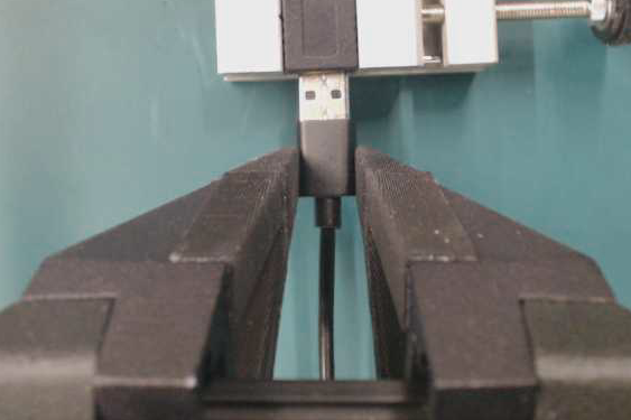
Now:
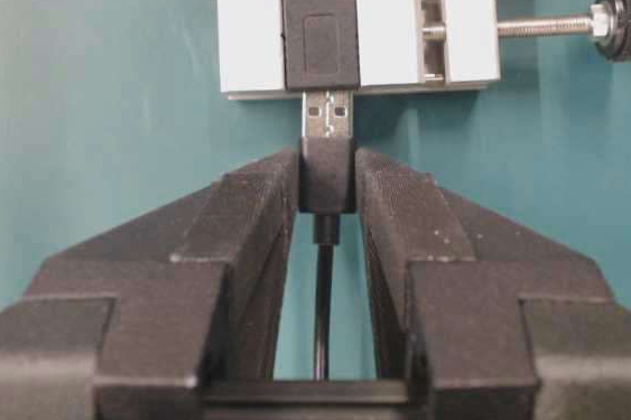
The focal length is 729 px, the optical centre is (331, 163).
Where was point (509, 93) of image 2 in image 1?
[505, 75]
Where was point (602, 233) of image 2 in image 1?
[595, 216]
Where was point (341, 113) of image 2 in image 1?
[337, 96]
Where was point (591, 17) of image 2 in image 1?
[589, 1]
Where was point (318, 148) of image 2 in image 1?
[316, 132]
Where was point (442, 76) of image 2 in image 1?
[439, 58]
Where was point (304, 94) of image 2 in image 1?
[300, 77]
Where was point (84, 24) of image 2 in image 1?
[80, 0]
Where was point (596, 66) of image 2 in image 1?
[592, 49]
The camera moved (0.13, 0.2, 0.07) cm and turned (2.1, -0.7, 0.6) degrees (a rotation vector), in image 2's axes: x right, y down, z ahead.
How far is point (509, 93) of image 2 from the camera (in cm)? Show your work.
Match in image 1: (505, 75)
Lens distortion: small
Corrected for the turn = (505, 75) rotated by (-2.1, 0.7, -0.6) degrees = (513, 100)
Parallax in y = 100 - 93 = 7 px, too small to triangulate
Depth by eye: about 18.3 cm
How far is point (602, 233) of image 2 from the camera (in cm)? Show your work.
Match in image 1: (595, 216)
Lens distortion: small
Corrected for the turn = (595, 216) rotated by (-2.1, 0.7, -0.6) degrees = (607, 240)
Parallax in y = 240 - 233 = 7 px, too small to triangulate
Depth by eye: about 18.0 cm
